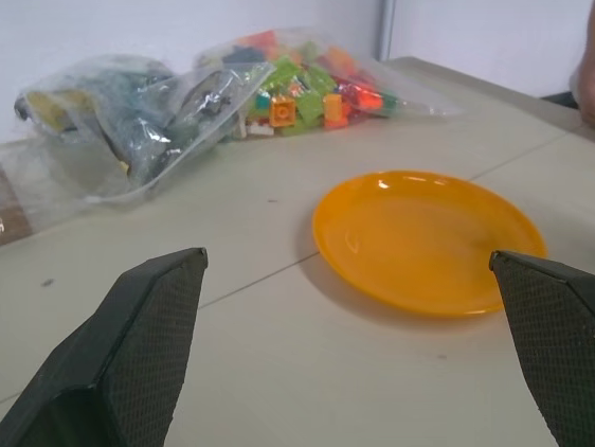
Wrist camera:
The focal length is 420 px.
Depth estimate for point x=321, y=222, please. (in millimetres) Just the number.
387
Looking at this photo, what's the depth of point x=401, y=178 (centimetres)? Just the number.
45.2
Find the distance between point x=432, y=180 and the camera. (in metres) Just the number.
0.445
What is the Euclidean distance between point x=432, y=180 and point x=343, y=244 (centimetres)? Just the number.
14.0
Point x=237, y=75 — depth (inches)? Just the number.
18.2
